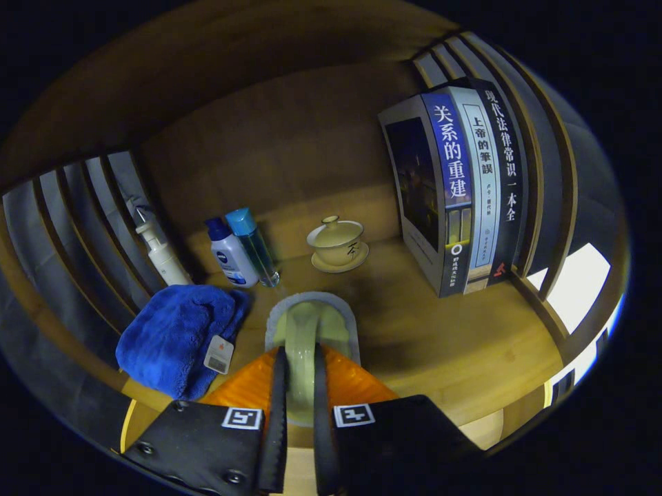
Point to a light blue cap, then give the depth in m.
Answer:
[241,222], 0.302 m

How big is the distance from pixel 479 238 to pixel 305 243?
31.1 centimetres

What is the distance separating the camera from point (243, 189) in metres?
0.374

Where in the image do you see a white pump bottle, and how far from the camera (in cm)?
(163, 255), 32.0 cm

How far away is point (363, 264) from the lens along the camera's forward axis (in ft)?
1.217

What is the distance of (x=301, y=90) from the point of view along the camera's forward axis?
28.3 cm

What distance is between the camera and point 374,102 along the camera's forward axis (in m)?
0.295

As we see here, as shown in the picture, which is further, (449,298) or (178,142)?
(178,142)

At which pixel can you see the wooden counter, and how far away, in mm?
(446, 344), 193 mm

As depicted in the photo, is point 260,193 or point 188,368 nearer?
point 188,368

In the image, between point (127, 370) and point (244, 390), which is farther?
point (127, 370)

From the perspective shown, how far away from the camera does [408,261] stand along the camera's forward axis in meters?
0.348

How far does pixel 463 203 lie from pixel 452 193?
17mm

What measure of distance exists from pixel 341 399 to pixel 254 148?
1.310 feet

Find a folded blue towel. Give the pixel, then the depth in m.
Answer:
[172, 337], 0.181 m

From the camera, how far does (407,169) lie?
269mm

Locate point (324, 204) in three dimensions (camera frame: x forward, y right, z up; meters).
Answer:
(0.394, -0.010, 0.088)

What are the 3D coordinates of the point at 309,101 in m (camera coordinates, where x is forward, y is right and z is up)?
(0.295, -0.023, 0.277)

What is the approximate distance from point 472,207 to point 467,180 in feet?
0.099

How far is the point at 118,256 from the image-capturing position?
24.8cm

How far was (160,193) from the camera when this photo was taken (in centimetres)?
36.5
